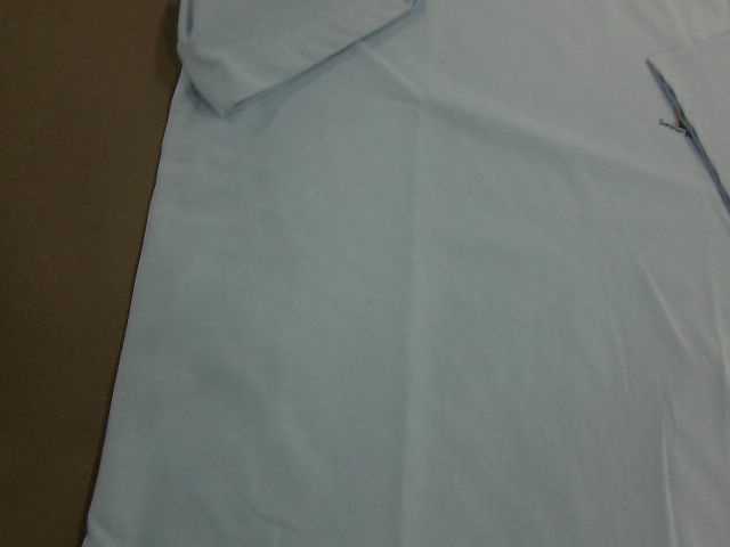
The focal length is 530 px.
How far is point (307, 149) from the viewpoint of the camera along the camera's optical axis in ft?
0.920

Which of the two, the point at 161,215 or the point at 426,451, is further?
the point at 426,451

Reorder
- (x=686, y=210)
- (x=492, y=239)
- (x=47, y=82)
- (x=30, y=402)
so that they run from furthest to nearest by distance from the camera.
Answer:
(x=686, y=210) > (x=492, y=239) > (x=47, y=82) > (x=30, y=402)

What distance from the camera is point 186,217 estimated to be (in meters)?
0.251

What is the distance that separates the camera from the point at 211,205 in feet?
0.841

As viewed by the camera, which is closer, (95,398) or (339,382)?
(95,398)

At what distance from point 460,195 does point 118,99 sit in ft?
0.611

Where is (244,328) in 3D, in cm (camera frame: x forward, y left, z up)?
(24.9, 5.7, -2.4)

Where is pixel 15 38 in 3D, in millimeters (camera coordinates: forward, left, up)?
(242, 161, 110)

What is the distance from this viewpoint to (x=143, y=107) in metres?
0.257

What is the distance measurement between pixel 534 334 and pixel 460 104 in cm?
14.5

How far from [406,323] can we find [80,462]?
6.32 inches

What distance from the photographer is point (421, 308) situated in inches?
11.22

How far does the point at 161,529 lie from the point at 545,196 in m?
0.275

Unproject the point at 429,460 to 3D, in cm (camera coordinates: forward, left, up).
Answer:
(26.8, -3.2, -9.3)

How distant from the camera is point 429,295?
0.289m

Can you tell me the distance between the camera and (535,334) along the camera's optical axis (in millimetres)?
307

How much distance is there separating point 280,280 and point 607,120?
0.259 meters

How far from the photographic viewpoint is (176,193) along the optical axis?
0.252 metres

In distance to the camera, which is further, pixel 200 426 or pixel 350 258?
pixel 350 258

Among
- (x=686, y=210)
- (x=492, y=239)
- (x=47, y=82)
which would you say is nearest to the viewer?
(x=47, y=82)

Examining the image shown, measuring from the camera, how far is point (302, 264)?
267mm

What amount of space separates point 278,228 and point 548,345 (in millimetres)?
168
